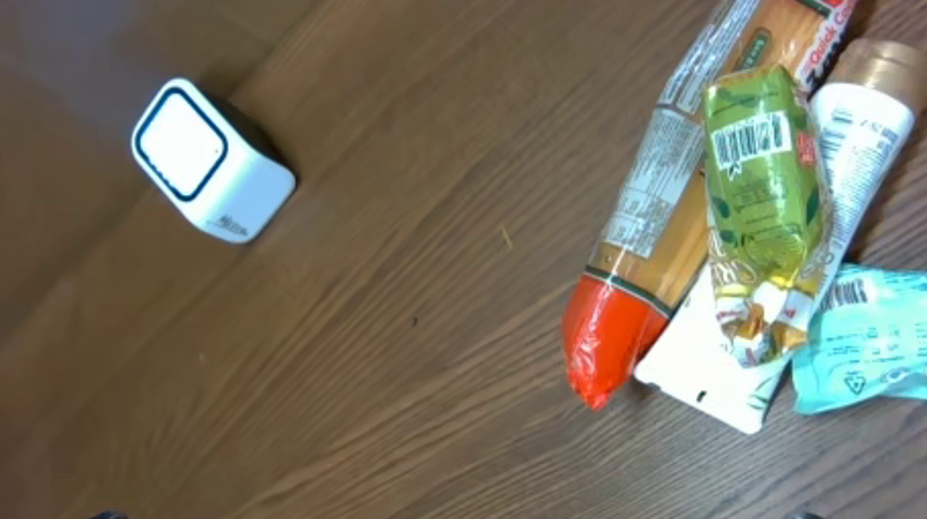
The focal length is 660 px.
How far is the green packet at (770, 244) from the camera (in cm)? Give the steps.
Real size ≈ 13.5 cm
Edge pixels: (758, 73), (778, 355)
Size in pixels = √((778 − 758)² + (355 − 73)²) = 283 px
Distance from the camera = focal length × real size ÷ size in pixels = 660 × 13.5 ÷ 283 = 31.5 cm
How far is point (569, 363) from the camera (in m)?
0.369
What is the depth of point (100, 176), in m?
0.701
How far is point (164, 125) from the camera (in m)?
0.573
